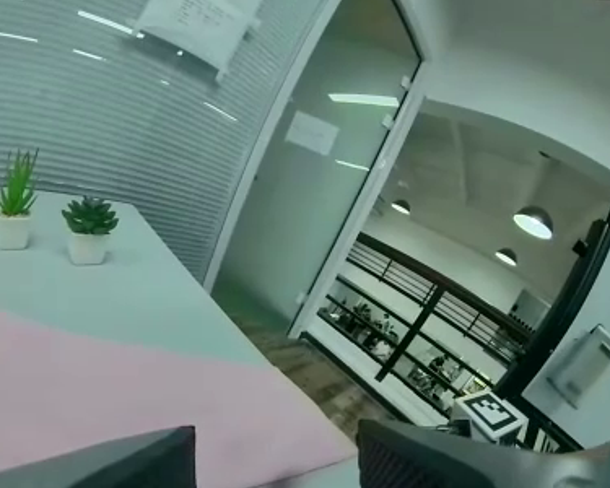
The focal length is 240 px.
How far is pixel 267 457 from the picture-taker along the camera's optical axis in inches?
5.14

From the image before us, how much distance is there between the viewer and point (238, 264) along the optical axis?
1.55 metres

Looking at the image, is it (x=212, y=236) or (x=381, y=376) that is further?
(x=381, y=376)

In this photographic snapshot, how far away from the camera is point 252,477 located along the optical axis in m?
0.11

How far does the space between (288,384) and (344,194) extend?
160.3 cm

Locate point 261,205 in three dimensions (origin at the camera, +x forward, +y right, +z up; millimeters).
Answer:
(1542, -269, 243)

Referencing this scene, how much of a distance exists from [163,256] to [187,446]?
1.281ft

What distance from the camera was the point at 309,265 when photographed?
177.1cm

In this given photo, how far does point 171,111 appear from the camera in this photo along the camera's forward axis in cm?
70.5

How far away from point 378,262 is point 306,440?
1.89 metres

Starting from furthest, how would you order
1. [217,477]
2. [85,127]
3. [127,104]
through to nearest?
[127,104]
[85,127]
[217,477]

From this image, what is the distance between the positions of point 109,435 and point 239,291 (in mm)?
1542

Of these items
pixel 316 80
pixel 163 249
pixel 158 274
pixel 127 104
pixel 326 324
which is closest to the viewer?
pixel 158 274

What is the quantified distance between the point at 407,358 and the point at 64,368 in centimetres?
200.6

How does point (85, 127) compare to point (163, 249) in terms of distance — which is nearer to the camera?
point (163, 249)

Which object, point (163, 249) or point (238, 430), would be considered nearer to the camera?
point (238, 430)

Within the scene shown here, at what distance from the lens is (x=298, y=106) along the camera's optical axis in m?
1.48

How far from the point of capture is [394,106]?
1696mm

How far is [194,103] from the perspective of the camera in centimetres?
74.8

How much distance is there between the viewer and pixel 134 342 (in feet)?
0.58

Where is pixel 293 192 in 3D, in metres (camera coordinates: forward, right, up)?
(1.595, -0.069, 0.327)

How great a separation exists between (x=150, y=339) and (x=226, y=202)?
2.805 feet

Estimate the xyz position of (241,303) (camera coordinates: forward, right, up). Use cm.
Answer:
(160.7, -43.4, -39.9)
